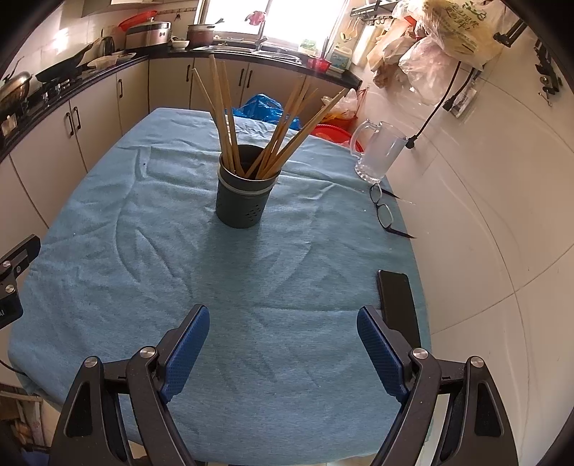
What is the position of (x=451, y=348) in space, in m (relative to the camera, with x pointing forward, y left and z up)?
(0.361, -0.395, -0.237)

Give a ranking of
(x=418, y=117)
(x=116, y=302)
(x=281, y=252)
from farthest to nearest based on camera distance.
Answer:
(x=418, y=117)
(x=281, y=252)
(x=116, y=302)

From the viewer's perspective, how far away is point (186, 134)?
16.78 inches

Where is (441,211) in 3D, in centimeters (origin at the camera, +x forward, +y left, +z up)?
(47.9, -42.9, 9.9)

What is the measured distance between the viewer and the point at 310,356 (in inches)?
9.81

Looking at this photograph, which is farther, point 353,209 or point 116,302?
point 353,209

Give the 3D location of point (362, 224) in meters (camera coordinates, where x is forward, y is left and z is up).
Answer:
(0.412, -0.157, 0.045)

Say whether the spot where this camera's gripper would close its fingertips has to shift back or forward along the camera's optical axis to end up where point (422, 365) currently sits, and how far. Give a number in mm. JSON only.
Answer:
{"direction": "back", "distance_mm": 65}

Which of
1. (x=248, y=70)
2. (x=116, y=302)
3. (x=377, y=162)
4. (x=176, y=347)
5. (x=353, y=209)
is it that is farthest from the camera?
(x=248, y=70)

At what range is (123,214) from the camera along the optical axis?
278 millimetres

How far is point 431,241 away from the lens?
0.506 metres

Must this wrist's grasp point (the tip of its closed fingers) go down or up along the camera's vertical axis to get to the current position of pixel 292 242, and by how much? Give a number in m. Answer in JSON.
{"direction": "up", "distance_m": 0.045}

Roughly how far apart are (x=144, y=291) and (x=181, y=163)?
0.258 metres

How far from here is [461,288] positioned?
15.09 inches

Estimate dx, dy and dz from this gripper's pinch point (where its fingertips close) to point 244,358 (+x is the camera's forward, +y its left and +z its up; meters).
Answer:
(0.098, 0.045, -0.091)

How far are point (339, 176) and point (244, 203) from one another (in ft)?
0.939

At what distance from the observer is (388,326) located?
0.294 m

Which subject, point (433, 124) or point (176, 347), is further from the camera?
point (433, 124)

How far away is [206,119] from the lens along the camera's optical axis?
1.588 ft

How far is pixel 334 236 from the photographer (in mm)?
373

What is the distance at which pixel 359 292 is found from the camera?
32.3 centimetres

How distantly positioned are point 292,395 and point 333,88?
1.516 metres

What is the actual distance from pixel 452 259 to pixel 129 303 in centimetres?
64.3

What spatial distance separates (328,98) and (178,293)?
1283 millimetres

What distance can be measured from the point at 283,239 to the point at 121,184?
30.9 centimetres

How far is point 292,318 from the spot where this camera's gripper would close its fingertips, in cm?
15.4

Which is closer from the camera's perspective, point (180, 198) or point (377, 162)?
point (180, 198)
